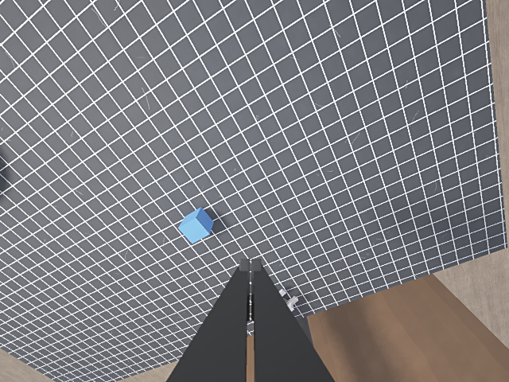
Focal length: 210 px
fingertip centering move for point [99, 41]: Left 12.9 cm / up 13.8 cm
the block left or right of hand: Left
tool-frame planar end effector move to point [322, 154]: Right 7.4 cm / up 4.0 cm
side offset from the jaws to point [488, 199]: Right 26.6 cm
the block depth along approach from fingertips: 10.3 cm
